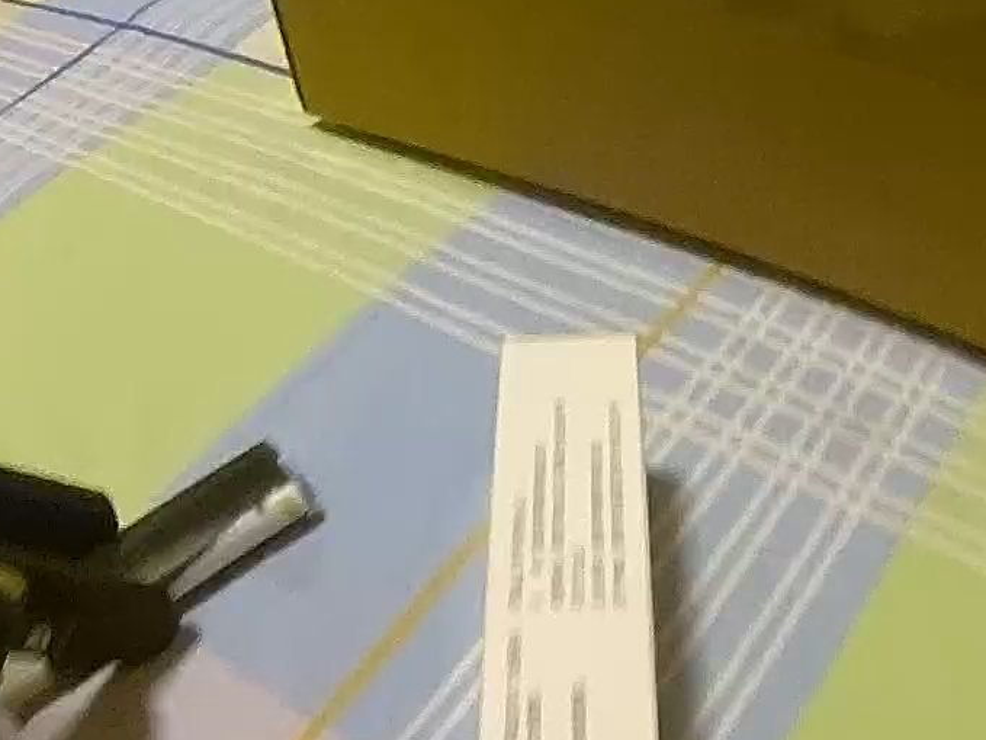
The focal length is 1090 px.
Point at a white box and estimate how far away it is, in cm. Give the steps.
Location: (569, 682)
Edges: (479, 688), (657, 681)
Apparent span = sqrt((657 - 479)**2 + (688 - 681)**2) = 178 px
Physical span ~ 2.3 cm
Depth = focal length * physical span / apparent span = 1090 * 2.3 / 178 = 14.1 cm
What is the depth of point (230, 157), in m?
0.313
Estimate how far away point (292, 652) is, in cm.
20.8
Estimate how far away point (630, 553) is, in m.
0.154
